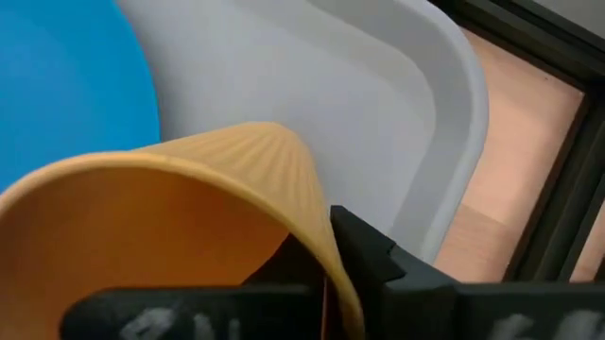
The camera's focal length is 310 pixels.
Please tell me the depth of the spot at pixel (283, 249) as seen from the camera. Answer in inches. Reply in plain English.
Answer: That's 2.8 inches.
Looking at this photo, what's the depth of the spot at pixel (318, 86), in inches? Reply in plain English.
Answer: Its depth is about 7.5 inches.
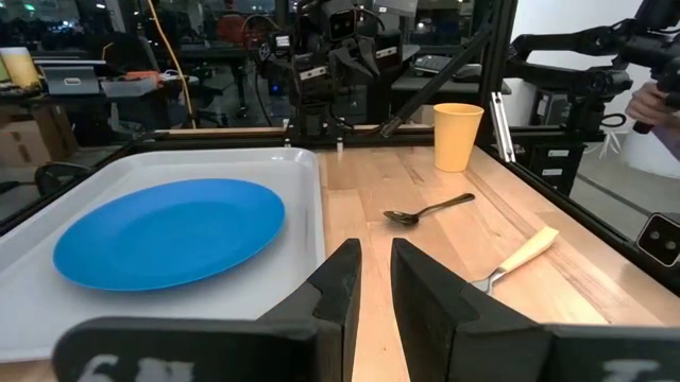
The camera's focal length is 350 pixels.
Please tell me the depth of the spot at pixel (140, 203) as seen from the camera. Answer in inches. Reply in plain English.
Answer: That's 18.4 inches.
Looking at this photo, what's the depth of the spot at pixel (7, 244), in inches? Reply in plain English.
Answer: Its depth is about 14.4 inches.
